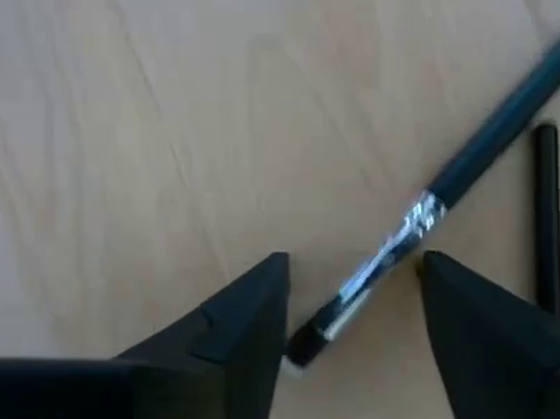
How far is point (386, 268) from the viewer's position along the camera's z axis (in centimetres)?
9.9

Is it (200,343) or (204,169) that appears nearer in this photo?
(200,343)

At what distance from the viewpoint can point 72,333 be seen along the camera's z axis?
10.8 cm

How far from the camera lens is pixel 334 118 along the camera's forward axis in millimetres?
100

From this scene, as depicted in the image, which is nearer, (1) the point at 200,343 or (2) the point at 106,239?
(1) the point at 200,343

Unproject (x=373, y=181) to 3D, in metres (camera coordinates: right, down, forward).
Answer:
(0.021, -0.006, 0.100)

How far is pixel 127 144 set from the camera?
0.344 ft

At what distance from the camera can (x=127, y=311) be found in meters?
0.107

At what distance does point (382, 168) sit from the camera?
0.099 metres

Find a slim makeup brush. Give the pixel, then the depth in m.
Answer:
(477, 153), 0.095 m

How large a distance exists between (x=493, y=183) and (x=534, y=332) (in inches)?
1.65

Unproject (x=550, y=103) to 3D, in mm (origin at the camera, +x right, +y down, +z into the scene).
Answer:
(61, -24, 95)

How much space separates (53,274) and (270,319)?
0.056 meters

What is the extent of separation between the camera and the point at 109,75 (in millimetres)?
105

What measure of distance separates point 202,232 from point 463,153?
61 millimetres

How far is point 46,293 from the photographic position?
108 millimetres

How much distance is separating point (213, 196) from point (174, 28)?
0.039 metres
